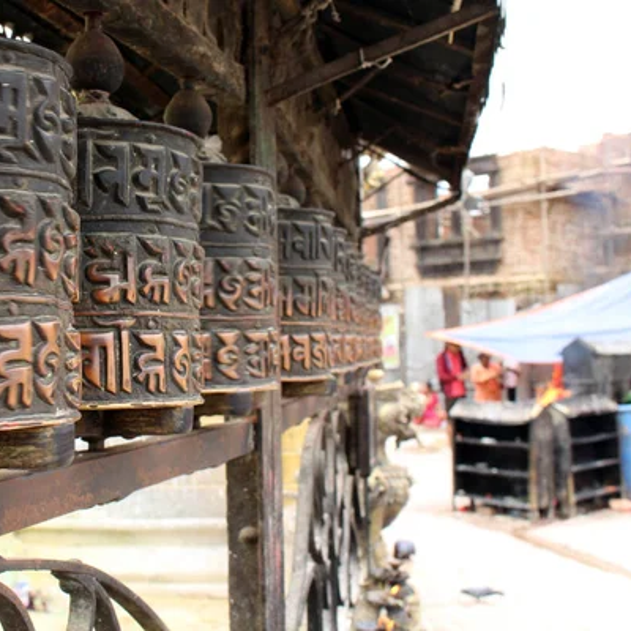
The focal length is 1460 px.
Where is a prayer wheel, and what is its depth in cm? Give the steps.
Pixel: (134, 256)
Edges: (97, 16), (150, 433)
Apparent size = √((150 − 97)² + (433 − 16)²) = 420 px
Real size ≈ 40.1 cm
Depth = focal length × real size ÷ apparent size = 1460 × 40.1 ÷ 420 = 139.4 cm
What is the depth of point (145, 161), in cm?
139.3
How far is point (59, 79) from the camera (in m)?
1.161
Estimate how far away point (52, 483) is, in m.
1.349
